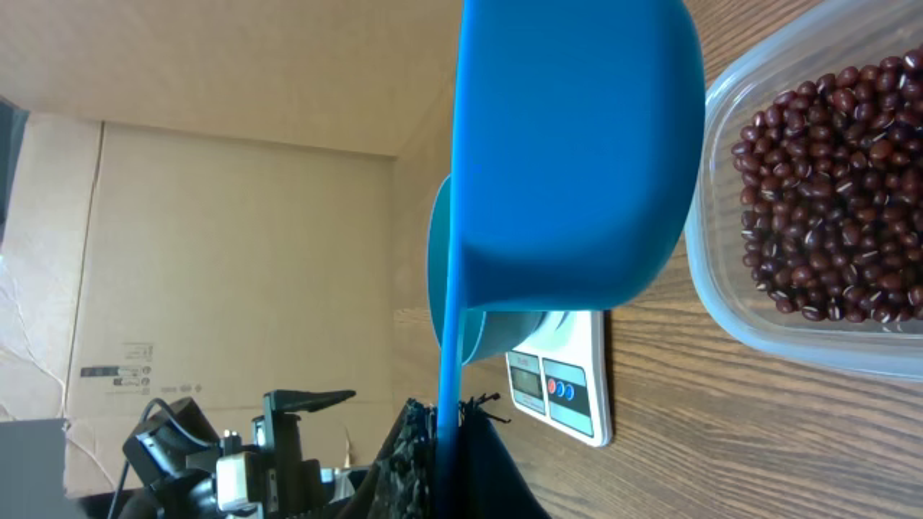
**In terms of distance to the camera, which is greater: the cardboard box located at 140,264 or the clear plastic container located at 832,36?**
The cardboard box.

